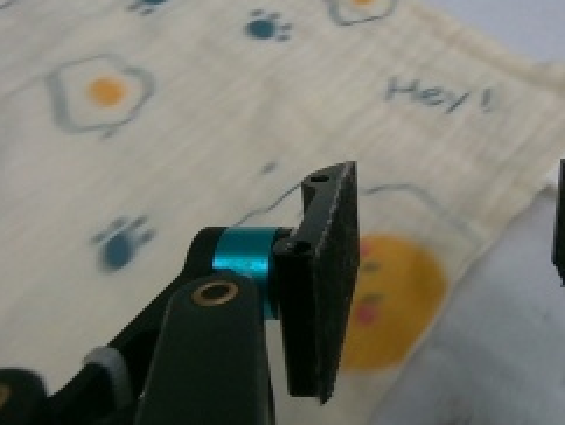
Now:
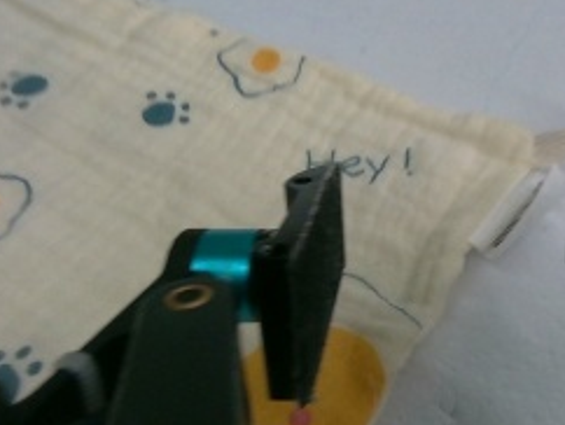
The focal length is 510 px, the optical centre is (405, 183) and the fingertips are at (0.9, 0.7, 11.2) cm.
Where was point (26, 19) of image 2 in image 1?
out of view
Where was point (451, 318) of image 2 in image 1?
[510, 240]
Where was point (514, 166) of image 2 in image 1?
out of view
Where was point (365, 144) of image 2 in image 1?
[447, 79]
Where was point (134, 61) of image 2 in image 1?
out of view
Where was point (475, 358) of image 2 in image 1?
[533, 278]
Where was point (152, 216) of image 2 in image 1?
[247, 115]
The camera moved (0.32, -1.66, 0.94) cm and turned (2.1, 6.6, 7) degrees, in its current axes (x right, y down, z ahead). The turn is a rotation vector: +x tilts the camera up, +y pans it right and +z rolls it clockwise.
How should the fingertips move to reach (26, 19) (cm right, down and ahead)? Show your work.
Match in image 1: out of view, so can't triangulate
Depth ≈ 18.4 cm
Right of the camera ≈ -13.8 cm
Down from the camera ≈ -6.0 cm
Offset = (right, down, depth) − fingertips = (-13.8, -6.0, 18.4) − (0.9, 0.7, 11.2) = (-14.7, -6.7, 7.2) cm
Would the fingertips close on that exact spot? no
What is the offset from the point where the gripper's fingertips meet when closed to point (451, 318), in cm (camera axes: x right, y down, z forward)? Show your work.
Match in image 1: (510, 240)
Lens distortion: small
Corrected for the turn = (510, 240) rotated by (-2.1, -6.6, -7) degrees = (458, 248)
Shift in y = 248 − 318 = -70 px
Pixels from centre = 248 − 183 = 65 px
Depth = (focal length × move down − pixels from centre × move ahead) ÷ shift = (510 × (-1.66) − 65 × 0.94) ÷ (-70) = (-846.6 − 61.1) ÷ (-70) = -907.7 ÷ (-70) = 13.0 cm
Right of the camera = (x − centre x) × depth ÷ focal length = (451 − 405) × 13.0 ÷ 510 = 1.2 cm
Down from the camera = (y − centre y) × depth ÷ focal length = (318 − 183) × 13.0 ÷ 510 = 3.4 cm
Offset = (right, down, depth) − fingertips = (1.2, 3.4, 13.0) − (0.9, 0.7, 11.2) = (0.3, 2.7, 1.8) cm
Would the fingertips close on that exact spot? no
